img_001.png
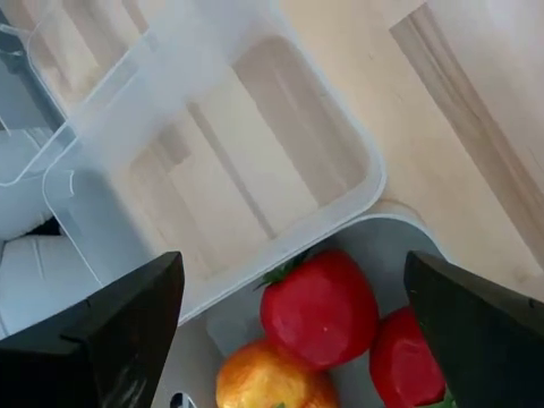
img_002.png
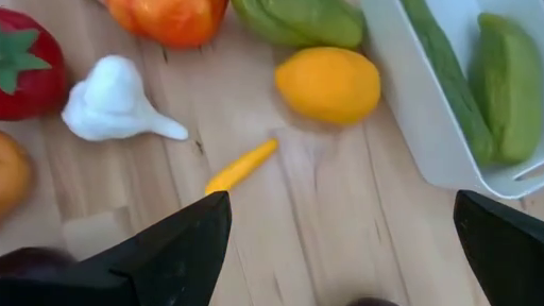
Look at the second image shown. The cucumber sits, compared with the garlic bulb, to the right in the photo.
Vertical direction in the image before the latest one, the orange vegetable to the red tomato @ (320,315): up.
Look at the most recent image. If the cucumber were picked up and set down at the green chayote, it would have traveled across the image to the left.
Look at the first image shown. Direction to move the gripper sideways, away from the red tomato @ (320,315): left.
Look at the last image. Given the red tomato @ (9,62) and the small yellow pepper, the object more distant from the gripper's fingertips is the red tomato.
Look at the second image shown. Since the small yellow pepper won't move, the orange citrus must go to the left in the image to meet it.
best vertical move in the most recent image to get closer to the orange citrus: up
